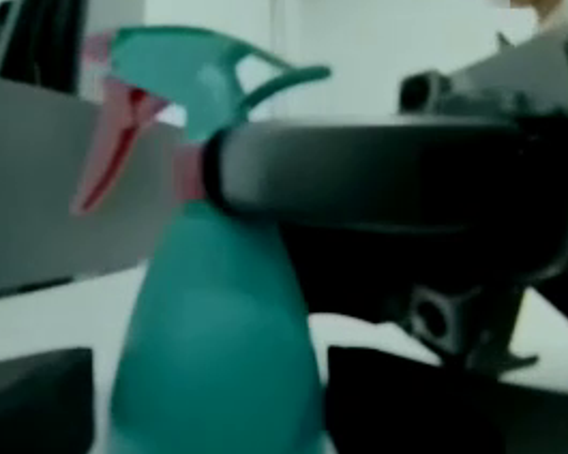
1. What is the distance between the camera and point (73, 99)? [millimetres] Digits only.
325
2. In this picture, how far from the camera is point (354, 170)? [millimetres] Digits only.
79
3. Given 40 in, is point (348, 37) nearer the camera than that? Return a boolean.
False
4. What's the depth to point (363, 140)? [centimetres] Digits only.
7.8
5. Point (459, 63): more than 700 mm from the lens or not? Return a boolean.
True
